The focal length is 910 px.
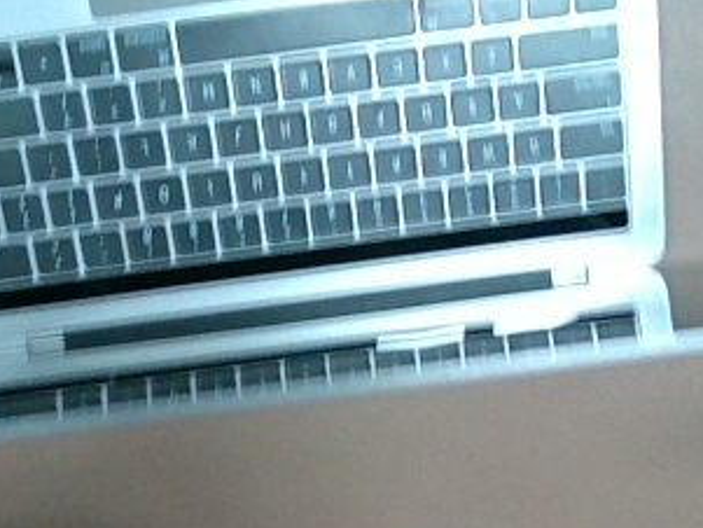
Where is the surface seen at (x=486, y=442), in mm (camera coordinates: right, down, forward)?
(60, 80, 399)

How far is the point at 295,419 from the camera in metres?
0.391

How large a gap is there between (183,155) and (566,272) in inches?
6.52

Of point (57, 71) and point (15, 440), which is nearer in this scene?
point (57, 71)

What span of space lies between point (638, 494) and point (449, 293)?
0.131 m

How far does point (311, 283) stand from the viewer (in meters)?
0.378

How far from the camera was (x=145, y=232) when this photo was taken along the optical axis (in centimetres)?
37.0

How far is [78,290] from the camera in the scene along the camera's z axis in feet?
1.218

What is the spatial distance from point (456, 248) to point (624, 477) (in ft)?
0.437

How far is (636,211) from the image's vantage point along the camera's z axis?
386mm

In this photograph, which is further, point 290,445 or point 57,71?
point 290,445

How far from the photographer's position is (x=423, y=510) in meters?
0.401

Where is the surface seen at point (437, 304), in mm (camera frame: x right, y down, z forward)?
(36, 18, 385)

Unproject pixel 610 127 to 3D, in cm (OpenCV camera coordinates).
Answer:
(10.5, -5.4, 38.0)

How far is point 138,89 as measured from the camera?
363mm

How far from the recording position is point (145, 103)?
1.192 feet

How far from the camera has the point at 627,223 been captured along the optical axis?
386 millimetres

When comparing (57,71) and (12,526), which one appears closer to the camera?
(57,71)

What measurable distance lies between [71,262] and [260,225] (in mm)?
79

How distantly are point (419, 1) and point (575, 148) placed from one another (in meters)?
0.086

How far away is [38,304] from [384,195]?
149mm
